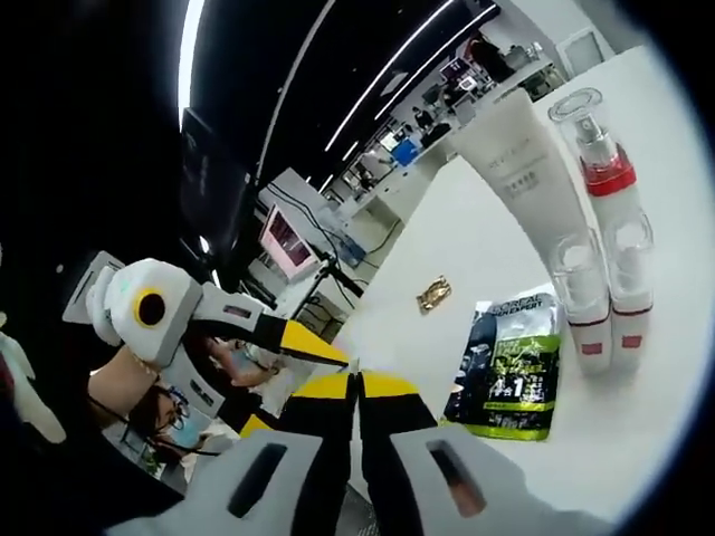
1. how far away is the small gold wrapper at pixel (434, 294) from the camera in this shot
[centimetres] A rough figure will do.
Somewhere near 38 cm.
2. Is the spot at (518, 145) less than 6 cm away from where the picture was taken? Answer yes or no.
No
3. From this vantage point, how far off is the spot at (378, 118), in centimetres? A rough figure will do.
512 cm, roughly.
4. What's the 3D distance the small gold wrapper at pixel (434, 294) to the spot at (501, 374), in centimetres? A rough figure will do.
~22 cm
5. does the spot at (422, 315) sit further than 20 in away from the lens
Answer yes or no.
No
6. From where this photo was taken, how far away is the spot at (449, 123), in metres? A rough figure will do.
The depth is 2.04 m.
